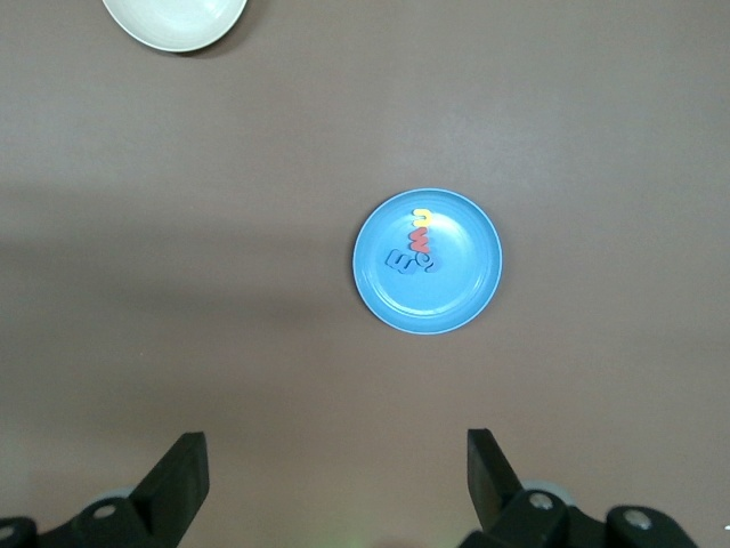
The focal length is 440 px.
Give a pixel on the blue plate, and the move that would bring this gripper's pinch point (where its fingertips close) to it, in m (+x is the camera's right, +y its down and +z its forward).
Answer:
[462,274], offset (0.141, -0.061, 0.444)

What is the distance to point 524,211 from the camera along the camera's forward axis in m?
0.59

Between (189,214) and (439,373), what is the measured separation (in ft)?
1.38

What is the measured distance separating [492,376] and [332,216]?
324mm

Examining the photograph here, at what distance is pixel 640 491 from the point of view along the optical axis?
666 mm

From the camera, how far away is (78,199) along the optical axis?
0.61 metres

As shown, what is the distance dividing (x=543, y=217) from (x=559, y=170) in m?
0.06

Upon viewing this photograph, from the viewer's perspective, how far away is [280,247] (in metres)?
0.61

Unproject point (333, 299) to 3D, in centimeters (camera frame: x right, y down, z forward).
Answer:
(-4.8, 3.4, 62.6)

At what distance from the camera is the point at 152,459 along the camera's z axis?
2.276ft

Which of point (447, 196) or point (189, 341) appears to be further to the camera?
point (189, 341)

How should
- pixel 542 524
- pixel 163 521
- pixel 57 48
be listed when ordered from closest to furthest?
pixel 542 524, pixel 163 521, pixel 57 48

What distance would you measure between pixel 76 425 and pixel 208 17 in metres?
0.63

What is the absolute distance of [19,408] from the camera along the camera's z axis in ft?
2.25

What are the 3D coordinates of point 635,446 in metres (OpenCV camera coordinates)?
(0.400, 0.255, 0.651)

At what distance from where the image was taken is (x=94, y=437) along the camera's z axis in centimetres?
69.0

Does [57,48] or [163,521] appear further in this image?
[57,48]

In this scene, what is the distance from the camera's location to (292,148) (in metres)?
0.59
